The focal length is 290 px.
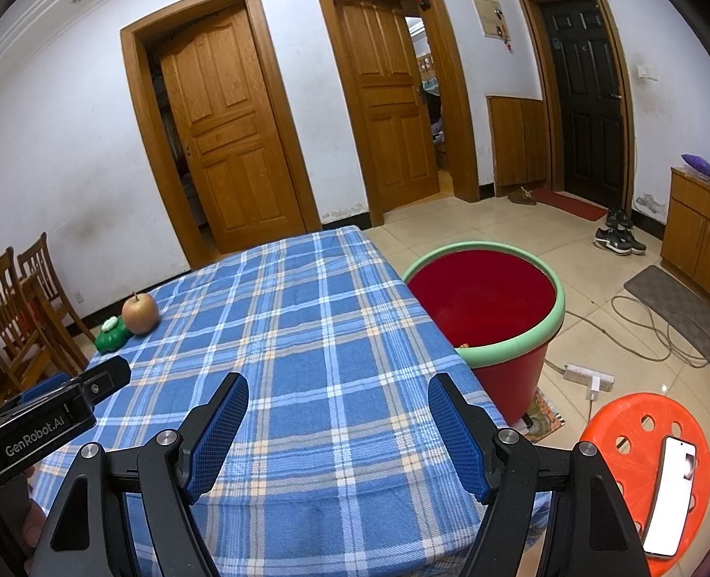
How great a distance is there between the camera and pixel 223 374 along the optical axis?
0.290m

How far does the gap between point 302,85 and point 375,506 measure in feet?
6.567

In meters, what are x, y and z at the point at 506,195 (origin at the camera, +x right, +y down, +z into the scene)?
(1.345, -0.831, 2.287)

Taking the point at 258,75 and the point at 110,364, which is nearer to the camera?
the point at 110,364

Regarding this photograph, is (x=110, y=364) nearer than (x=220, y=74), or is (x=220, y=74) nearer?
(x=110, y=364)

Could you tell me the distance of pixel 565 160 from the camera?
82.78 inches

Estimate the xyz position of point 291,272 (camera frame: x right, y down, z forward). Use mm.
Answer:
(-102, -26, 469)

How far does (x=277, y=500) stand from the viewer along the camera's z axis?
166 mm

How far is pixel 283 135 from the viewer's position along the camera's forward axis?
5.569 ft

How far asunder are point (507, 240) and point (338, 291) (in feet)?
5.099

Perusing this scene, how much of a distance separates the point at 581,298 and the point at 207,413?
1411 millimetres

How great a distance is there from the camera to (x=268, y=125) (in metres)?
1.766

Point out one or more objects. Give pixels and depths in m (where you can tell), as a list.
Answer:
- orange stool (634, 454)
- phone (670, 493)
- blue plaid cloth (299, 353): 0.301 m
- power strip (588, 375): 0.673 m
- yellow-red apple (140, 313): 0.380 m

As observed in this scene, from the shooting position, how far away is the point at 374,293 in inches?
14.72

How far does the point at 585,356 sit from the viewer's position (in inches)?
30.73

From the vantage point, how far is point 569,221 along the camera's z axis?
1.682 meters

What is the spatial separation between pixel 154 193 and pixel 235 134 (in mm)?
716

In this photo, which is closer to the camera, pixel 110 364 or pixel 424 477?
pixel 110 364
